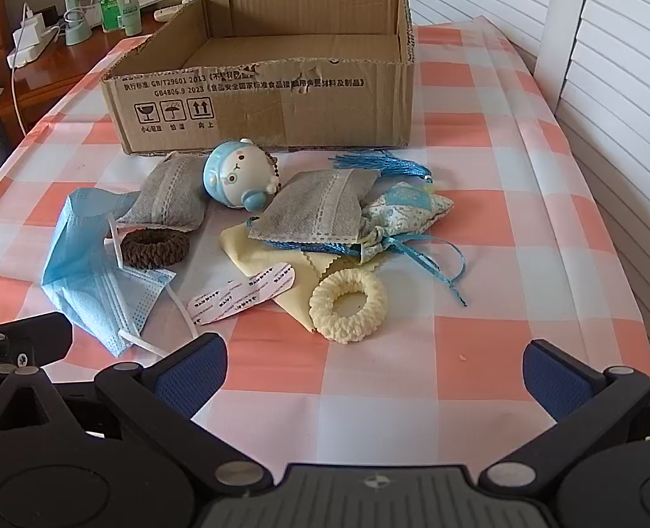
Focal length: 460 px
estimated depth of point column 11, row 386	7 cm
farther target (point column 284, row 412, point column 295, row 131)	point column 295, row 131
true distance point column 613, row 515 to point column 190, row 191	31 cm
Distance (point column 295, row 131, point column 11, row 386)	31 cm
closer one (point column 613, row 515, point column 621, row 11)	point column 613, row 515
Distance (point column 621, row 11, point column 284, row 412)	44 cm
